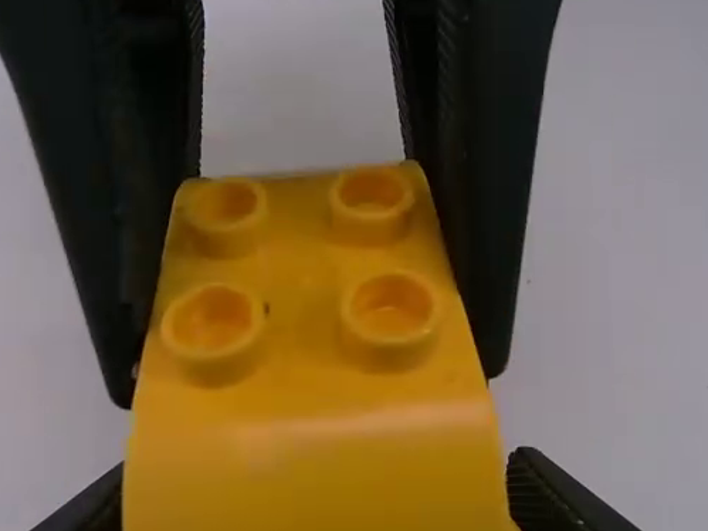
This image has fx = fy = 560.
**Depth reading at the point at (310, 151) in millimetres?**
174 millimetres

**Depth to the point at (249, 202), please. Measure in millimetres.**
65 millimetres

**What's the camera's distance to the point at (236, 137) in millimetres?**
180 millimetres

